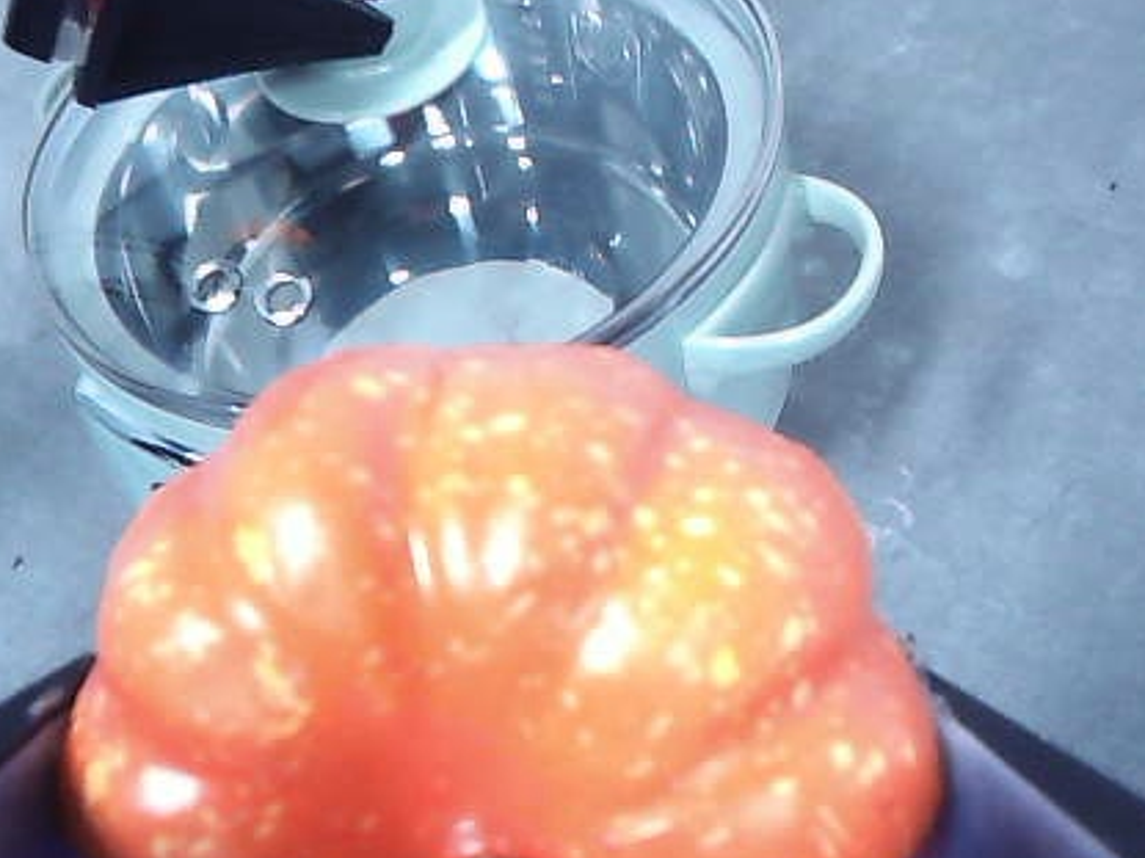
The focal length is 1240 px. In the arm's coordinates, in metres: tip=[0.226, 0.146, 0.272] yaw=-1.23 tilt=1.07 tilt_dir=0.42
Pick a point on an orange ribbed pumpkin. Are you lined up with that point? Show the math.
Orange ribbed pumpkin: at (503, 704)
Spot straight below the gripper: (495, 688)
Gap right in the image ≈ 0.006 m
Gap up in the image ≈ -0.022 m
Image right, in the arm's axes = (cos(yaw), sin(yaw)) = (cos(-1.23), sin(-1.23)) = (0.334, -0.942)
Image up, in the arm's axes = (-sin(yaw), cos(yaw)) = (0.942, 0.334)
Move = gap right × image right + gap up × image up = 0.006 × (0.334, -0.942) + (-0.022) × (0.942, 0.334) = (-0.019, -0.013) m
New position = tip + move = (0.226, 0.146) + (-0.019, -0.013) = (0.207, 0.133) m
Length of the move = √((-0.019)² + (-0.013)²) = 0.023 m
Lined up (within 0.02 m)? 0.023 ≥ 0.02, so no
